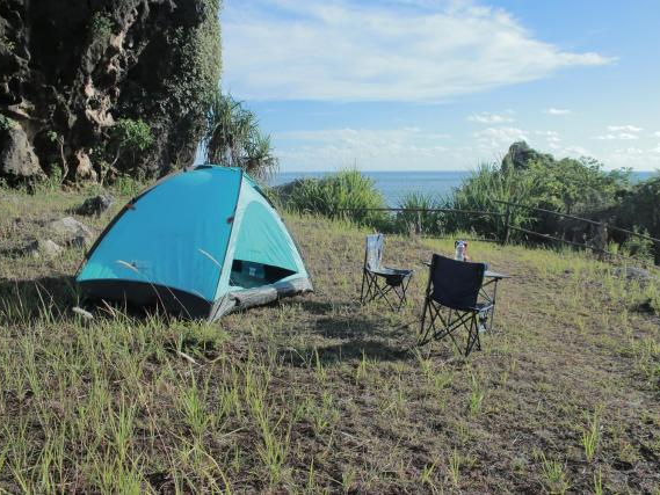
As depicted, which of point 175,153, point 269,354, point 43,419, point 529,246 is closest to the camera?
point 43,419

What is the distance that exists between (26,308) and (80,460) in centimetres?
273

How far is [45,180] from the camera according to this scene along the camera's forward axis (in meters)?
12.5

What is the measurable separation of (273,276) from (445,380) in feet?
11.0

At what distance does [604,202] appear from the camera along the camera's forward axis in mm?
15189

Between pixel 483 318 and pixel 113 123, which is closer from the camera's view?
pixel 483 318

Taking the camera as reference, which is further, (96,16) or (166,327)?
(96,16)

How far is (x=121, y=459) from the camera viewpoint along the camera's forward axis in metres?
3.23

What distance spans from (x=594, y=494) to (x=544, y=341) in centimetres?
274

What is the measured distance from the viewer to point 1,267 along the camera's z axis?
22.5ft

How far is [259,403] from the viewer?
3.84 m

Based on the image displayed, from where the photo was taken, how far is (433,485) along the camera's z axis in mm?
3187

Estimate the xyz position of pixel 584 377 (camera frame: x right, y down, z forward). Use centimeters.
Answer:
(218, 111, 486)

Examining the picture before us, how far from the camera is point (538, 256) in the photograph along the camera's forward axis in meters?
10.9

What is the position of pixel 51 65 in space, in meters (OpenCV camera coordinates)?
(-5.94, -3.89, 12.35)

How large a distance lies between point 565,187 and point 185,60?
36.3 ft

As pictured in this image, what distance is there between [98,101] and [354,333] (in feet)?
34.7

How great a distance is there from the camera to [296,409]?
391 centimetres

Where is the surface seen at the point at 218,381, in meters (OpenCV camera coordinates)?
(-0.85, 1.02, 4.38)

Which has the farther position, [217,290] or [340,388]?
[217,290]

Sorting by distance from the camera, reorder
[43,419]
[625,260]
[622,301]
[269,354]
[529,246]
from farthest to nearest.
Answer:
[529,246] → [625,260] → [622,301] → [269,354] → [43,419]

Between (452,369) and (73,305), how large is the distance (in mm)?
3776

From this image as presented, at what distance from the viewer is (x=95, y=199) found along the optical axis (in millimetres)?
10114
